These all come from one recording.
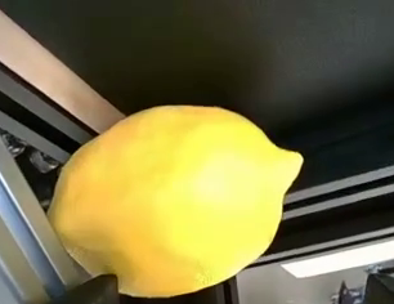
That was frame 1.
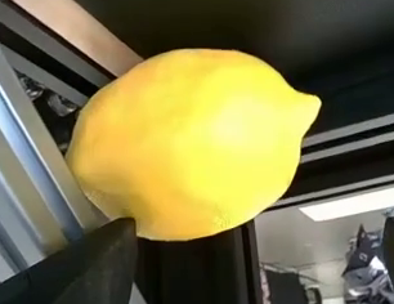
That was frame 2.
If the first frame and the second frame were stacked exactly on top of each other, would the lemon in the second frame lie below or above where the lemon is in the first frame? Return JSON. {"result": "above"}
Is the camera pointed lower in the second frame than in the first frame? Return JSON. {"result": "yes"}
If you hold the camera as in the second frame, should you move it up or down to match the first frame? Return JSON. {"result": "up"}
